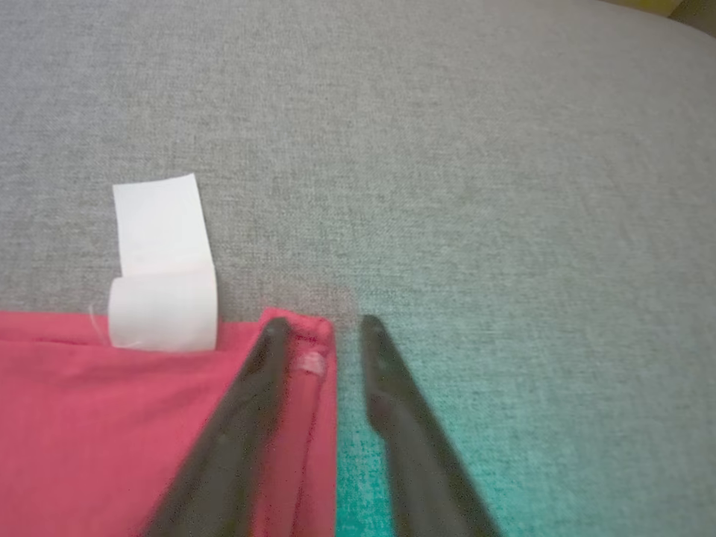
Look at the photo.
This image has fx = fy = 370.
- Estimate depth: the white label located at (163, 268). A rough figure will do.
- 0.10 m
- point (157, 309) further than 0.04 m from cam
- yes
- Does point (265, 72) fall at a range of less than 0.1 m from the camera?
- no
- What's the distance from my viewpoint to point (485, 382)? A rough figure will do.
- 0.11 m
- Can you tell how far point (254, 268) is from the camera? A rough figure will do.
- 0.11 m
